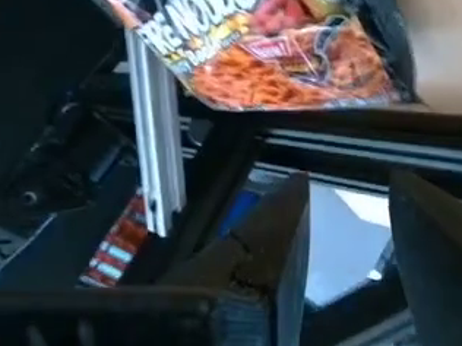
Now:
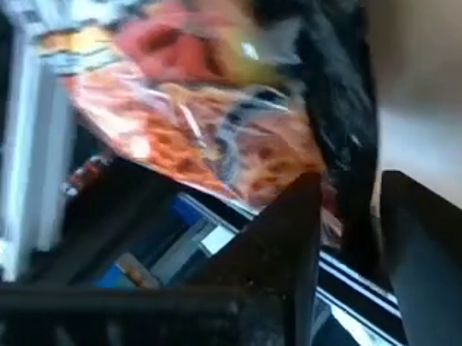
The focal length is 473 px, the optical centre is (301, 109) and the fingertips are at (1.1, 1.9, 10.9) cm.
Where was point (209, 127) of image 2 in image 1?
[309, 49]
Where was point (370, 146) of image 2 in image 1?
[402, 37]
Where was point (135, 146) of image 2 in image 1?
[250, 98]
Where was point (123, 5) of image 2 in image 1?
out of view
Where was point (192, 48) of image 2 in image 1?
[294, 5]
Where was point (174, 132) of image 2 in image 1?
[279, 74]
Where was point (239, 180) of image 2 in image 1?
[332, 76]
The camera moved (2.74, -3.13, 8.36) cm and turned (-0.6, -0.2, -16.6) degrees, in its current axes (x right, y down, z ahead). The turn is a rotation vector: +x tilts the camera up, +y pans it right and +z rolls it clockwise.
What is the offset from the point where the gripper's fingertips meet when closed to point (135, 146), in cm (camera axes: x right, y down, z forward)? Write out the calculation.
Same point in image 1: (250, 98)
Lens distortion: small
Corrected for the turn = (250, 98) rotated by (0.6, 0.2, 16.6) degrees = (258, 79)
Shift in x = 258 - 135 = 123 px
Pixels from centre = 258 - 301 = -43 px
Depth = (focal length * move right - pixels from centre * move ahead) / shift = (473 * 2.74 - (-43) * 8.36) / 123 = (1296.02 - (-359.48)) / 123 = 1655.5 / 123 = 13.5 cm
Right of the camera = (x - centre x) * depth / focal length = (135 - 301) * 13.5 / 473 = -4.7 cm
Down from the camera = (y - centre y) * depth / focal length = (146 - 109) * 13.5 / 473 = 1.1 cm
From the fingertips = (right, down, depth) - fingertips = (-4.7, 1.1, 13.5) - (1.1, 1.9, 10.9) = (-5.8, -0.8, 2.6) cm
Would the fingertips close on that exact spot? no
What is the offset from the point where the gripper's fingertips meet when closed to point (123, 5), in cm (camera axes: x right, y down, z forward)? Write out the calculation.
Same point in image 1: out of view, so can't triangulate
Depth by eye ≈ 9.7 cm
Right of the camera = (x - centre x) * depth / focal length = (123 - 301) * 9.7 / 473 = -3.7 cm
Down from the camera = (y - centre y) * depth / focal length = (5 - 109) * 9.7 / 473 = -2.1 cm
From the fingertips = (right, down, depth) - fingertips = (-3.7, -2.1, 9.7) - (1.1, 1.9, 10.9) = (-4.8, -4.0, -1.2) cm
Would the fingertips close on that exact spot? no
